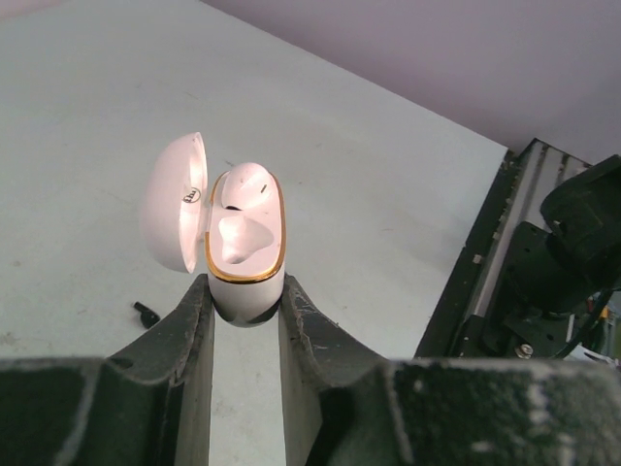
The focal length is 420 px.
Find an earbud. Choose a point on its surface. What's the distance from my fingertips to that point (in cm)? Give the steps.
Where the fingertips would meet: pixel (251, 283), depth ~ 14.9 cm
Earbud: pixel (247, 184), depth ~ 12.8 cm
Forward = object depth - fingertip depth = 12.8 - 14.9 = -2.1 cm
Right of the fingertips ~ -0.1 cm
Down from the fingertips ~ -3.3 cm
Total distance = sqrt(forward**2 + right**2 + down**2) = sqrt((-2.1)**2 + (-0.1)**2 + (-3.3)**2) = 3.9 cm
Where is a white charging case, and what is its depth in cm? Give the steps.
Position in the image: (184, 216)
Opposite edges: (147, 188), (284, 268)
Apparent size = sqrt((284 - 147)**2 + (268 - 188)**2) = 159 px
Real size ~ 4.2 cm
Depth = focal length * real size / apparent size = 420 * 4.2 / 159 = 11.1 cm
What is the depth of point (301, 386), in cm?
8.0
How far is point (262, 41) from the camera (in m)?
0.696
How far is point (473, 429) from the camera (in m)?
0.031
